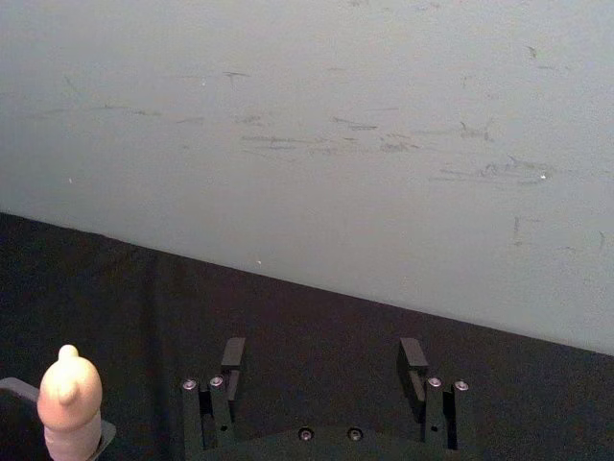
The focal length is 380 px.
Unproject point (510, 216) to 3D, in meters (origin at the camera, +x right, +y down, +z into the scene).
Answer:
(0.177, -0.012, 0.322)

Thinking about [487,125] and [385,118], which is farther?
[385,118]

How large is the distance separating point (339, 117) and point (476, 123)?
11.5 cm

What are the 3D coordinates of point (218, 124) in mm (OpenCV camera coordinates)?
(-89, -110, 390)

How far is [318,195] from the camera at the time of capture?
38.3 centimetres

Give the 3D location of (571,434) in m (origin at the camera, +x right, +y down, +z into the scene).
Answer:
(0.195, 0.149, 0.274)

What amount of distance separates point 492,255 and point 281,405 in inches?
8.91

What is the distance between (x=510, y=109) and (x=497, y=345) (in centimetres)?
20.5

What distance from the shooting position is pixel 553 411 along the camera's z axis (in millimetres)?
288

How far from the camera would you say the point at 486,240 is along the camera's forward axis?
0.338 meters

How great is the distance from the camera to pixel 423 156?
1.073ft

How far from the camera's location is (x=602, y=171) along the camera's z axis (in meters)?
0.283

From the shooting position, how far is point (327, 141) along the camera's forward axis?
0.354 meters

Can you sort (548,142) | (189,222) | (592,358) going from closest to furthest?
(548,142), (592,358), (189,222)

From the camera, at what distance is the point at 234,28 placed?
33.9cm

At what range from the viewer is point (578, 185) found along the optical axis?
0.293 m

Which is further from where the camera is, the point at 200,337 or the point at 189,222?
the point at 189,222

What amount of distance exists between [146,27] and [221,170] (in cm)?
15.7

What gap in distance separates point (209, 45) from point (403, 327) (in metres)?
0.326

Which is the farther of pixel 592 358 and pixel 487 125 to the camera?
pixel 592 358

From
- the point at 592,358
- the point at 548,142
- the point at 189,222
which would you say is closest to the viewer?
the point at 548,142

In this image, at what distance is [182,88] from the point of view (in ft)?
1.270

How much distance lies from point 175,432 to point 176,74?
328 mm
